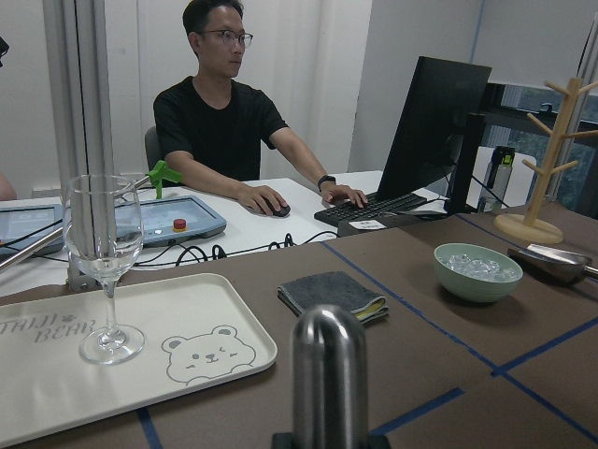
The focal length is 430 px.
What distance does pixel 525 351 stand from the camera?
0.577 metres

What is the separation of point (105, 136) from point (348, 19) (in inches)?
78.81

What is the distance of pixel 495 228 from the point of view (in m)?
1.008

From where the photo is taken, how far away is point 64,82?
0.503 m

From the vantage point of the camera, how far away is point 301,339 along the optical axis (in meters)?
0.136

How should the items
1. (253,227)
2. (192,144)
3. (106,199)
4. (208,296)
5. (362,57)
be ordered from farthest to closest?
(362,57) → (192,144) → (253,227) → (208,296) → (106,199)

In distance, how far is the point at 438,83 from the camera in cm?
96.3

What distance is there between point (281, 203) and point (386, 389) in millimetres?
813

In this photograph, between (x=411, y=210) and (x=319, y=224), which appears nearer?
(x=319, y=224)

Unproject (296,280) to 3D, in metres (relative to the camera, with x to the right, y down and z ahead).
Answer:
(-0.004, 0.081, 0.662)

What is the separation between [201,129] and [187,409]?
1233 millimetres

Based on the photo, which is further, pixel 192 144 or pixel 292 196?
pixel 192 144

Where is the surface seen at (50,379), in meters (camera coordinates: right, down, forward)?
(-0.257, 0.157, 0.448)

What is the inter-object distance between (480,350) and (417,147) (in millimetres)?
570

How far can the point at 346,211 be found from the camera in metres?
1.266

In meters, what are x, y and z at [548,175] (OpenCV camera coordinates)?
(0.551, -0.114, 0.958)

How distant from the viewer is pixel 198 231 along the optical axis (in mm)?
1026

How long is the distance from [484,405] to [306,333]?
428mm

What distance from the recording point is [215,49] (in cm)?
141.9

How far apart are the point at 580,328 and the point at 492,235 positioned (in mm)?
354

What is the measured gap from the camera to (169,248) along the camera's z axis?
97.3cm

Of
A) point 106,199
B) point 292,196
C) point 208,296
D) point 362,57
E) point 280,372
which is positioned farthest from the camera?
point 362,57

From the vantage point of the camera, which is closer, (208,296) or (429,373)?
(429,373)
